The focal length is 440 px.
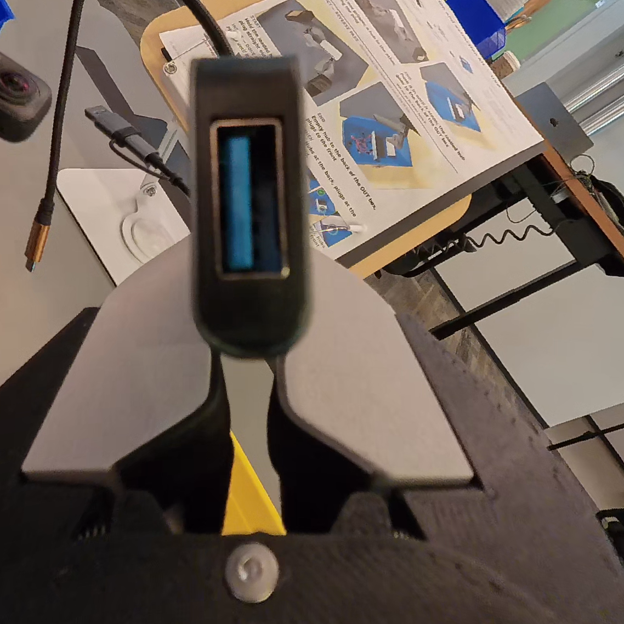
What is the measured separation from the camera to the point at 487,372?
14.463ft

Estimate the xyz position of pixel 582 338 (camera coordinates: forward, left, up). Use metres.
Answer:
(4.429, -2.351, -0.170)

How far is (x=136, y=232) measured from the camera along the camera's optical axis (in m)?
0.491

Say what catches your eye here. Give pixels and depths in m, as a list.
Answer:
- orange plug (38,243): 0.306 m
- black USB hub (249,198): 0.060 m

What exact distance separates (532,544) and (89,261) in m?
0.455

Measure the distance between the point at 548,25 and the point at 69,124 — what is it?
14.076 ft

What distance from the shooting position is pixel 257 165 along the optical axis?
0.060 m

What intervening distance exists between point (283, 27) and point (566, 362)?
475.1 cm

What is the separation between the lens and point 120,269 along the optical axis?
453 millimetres

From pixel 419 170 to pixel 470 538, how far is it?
442 millimetres

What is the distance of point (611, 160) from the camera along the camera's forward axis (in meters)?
3.979

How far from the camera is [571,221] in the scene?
1572 mm

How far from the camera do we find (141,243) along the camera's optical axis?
0.488 meters

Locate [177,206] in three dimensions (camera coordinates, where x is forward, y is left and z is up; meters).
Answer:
(0.598, 0.197, 0.155)

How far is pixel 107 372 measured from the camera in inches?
2.97
